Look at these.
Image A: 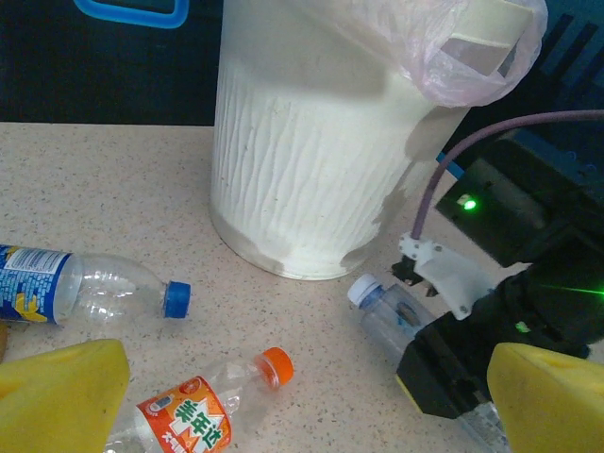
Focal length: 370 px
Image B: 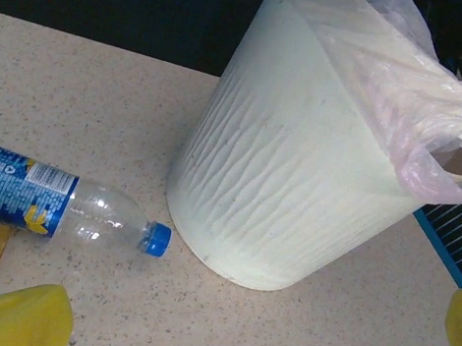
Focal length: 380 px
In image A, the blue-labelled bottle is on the right.
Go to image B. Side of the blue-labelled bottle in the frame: left.
